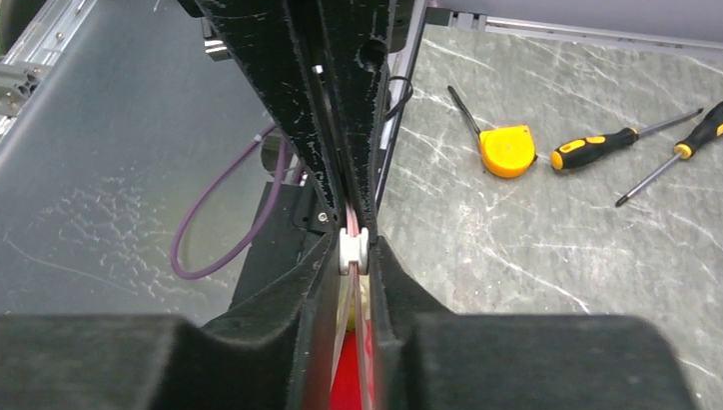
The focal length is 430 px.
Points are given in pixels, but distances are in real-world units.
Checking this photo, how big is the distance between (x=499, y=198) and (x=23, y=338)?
0.478m

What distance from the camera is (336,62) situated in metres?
0.115

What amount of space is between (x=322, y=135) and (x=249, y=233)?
35.5 cm

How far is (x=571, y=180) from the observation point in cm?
47.7

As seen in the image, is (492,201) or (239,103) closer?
(492,201)

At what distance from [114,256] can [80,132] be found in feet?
0.632

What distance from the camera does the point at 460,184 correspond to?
488 mm

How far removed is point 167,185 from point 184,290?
133 millimetres

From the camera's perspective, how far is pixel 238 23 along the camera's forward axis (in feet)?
0.336

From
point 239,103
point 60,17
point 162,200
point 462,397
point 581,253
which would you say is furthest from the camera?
point 60,17

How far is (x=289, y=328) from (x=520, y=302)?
40.5 centimetres

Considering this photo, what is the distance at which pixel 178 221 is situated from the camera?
49.9 centimetres

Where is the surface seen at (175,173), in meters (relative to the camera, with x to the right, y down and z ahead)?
(-0.225, -0.038, 0.525)

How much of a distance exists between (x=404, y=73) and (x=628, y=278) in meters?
0.345

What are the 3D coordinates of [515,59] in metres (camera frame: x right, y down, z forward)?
(0.201, -0.189, 0.552)

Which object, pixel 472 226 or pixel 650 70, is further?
pixel 650 70

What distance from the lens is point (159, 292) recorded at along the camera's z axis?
18.37 inches

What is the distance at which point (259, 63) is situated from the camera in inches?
4.42

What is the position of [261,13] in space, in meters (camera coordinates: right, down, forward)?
(-0.024, -0.045, 0.101)

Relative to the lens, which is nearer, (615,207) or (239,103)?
(615,207)

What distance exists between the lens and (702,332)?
40.3cm

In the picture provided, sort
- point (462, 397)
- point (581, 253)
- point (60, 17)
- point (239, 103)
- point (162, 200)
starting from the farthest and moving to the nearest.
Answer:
1. point (60, 17)
2. point (239, 103)
3. point (162, 200)
4. point (581, 253)
5. point (462, 397)

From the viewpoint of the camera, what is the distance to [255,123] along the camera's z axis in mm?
543
